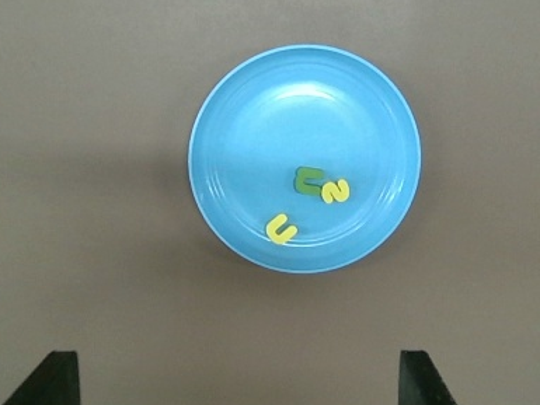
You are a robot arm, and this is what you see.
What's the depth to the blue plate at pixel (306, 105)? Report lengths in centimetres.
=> The depth is 47.4 cm.
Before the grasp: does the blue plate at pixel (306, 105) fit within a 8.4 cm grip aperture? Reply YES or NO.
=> NO
